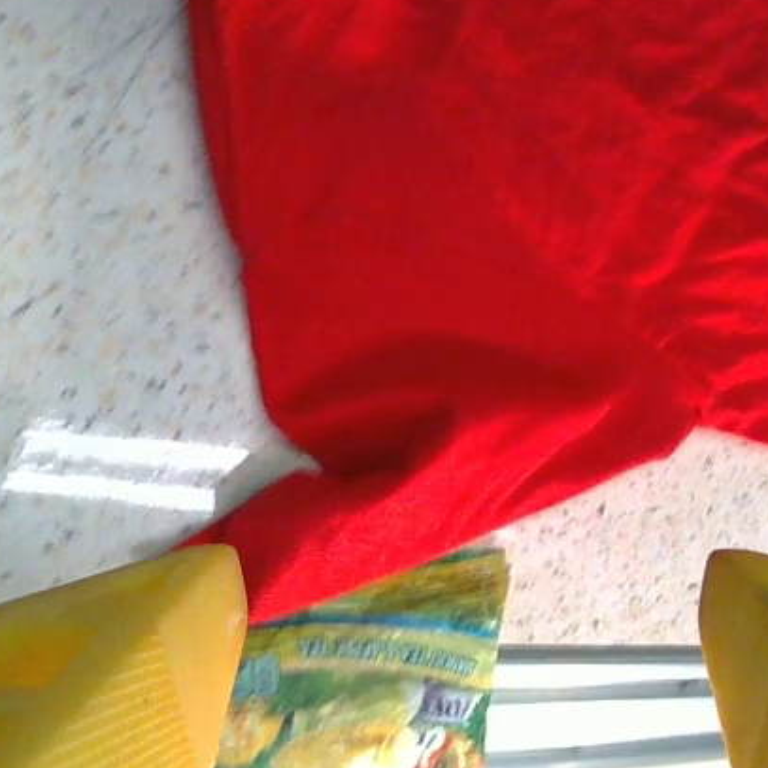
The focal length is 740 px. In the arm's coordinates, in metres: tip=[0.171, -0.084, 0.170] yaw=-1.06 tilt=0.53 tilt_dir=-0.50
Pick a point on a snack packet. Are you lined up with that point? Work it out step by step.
Snack packet: pixel (370, 682)
Spot straight below the gripper: (252, 337)
Offset right in the picture: about 0.028 m
Offset up in the picture: about -0.118 m
Picture right, in the arm's axes = (cos(yaw), sin(yaw)) = (cos(-1.06), sin(-1.06)) = (0.489, -0.872)
Picture up, in the arm's axes = (-sin(yaw), cos(yaw)) = (0.872, 0.489)
Move = offset right * picture right + offset up * picture up = 0.028 * (0.489, -0.872) + (-0.118) * (0.872, 0.489) = (-0.089, -0.082) m
New position = tip + move = (0.171, -0.084) + (-0.089, -0.082) = (0.082, -0.166) m
Length of the move = sqrt((-0.089)^2 + (-0.082)^2) = 0.121 m
Lined up (within 0.02 m)? 0.121 >= 0.02, so no
